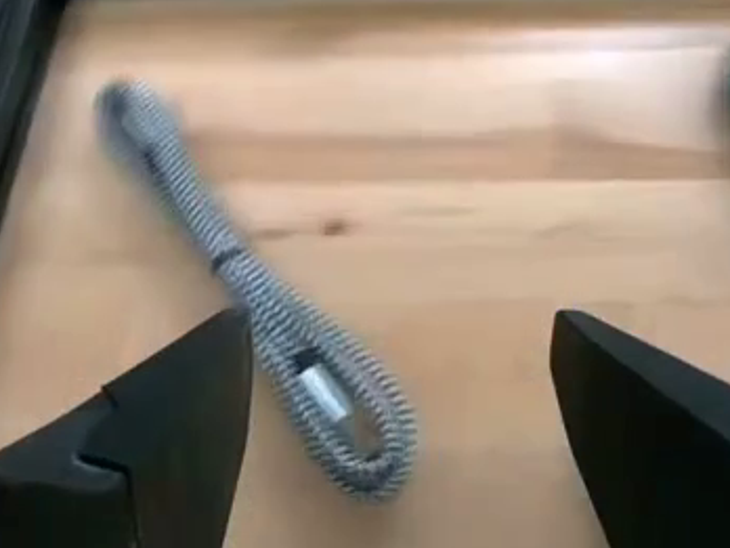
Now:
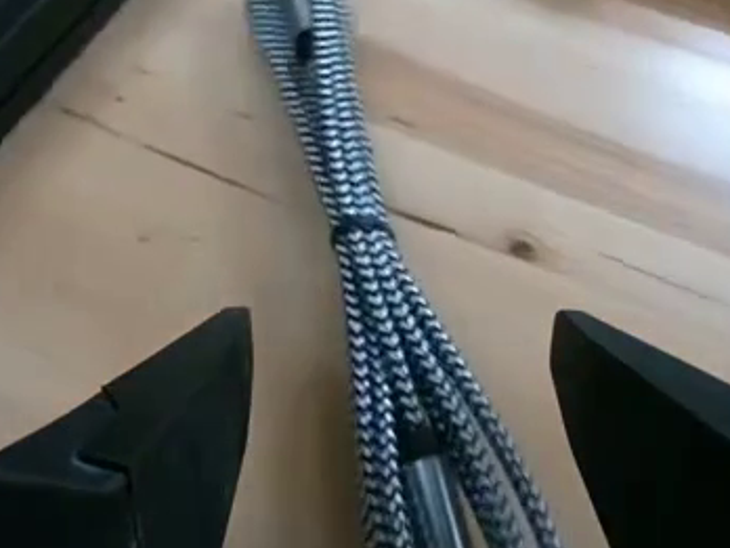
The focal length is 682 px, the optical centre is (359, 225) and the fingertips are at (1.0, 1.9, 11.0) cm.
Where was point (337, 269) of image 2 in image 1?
[224, 286]
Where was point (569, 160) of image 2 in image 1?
[353, 160]
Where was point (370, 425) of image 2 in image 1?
[270, 367]
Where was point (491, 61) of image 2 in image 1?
[283, 112]
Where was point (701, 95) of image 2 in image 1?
[432, 83]
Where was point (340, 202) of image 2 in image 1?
[211, 246]
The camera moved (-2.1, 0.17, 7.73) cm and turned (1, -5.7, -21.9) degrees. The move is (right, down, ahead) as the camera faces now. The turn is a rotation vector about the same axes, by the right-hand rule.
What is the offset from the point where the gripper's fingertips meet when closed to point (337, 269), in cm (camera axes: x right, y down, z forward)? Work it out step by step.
In image 1: (224, 286)
Lens distortion: small
Corrected for the turn = (224, 286) rotated by (-1, 5.7, 21.9) degrees = (277, 255)
Shift in x = 277 − 337 = -60 px
Pixels from centre = 277 − 359 = -82 px
Depth = (focal length × move right − pixels from centre × move ahead) / shift = (682 × (-2.1) − (-82) × 7.73) / (-60) = (-1432.2 − (-633.86)) / (-60) = -798.34 / (-60) = 13.3 cm
Right of the camera = (x − centre x) × depth / focal length = (337 − 359) × 13.3 / 682 = -0.4 cm
Down from the camera = (y − centre y) × depth / focal length = (269 − 225) × 13.3 / 682 = 0.9 cm
Offset = (right, down, depth) − fingertips = (-0.4, 0.9, 13.3) − (1.0, 1.9, 11.0) = (-1.4, -1.0, 2.3) cm
Between the fingers? no
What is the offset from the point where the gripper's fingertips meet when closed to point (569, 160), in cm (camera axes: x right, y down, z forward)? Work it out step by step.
In image 1: (353, 160)
Lens distortion: small
Corrected for the turn = (353, 160) rotated by (-1, 5.7, 21.9) degrees = (442, 187)
Shift in x = 442 − 569 = -127 px
Pixels from centre = 442 − 359 = 83 px
Depth = (focal length × move right − pixels from centre × move ahead) / shift = (682 × (-2.1) − 83 × 7.73) / (-127) = (-1432.2 − 641.59) / (-127) = -2073.79 / (-127) = 16.3 cm
Right of the camera = (x − centre x) × depth / focal length = (569 − 359) × 16.3 / 682 = 5.0 cm
Down from the camera = (y − centre y) × depth / focal length = (160 − 225) × 16.3 / 682 = -1.6 cm
Offset = (right, down, depth) − fingertips = (5.0, -1.6, 16.3) − (1.0, 1.9, 11.0) = (4.0, -3.5, 5.3) cm
Between the fingers? no
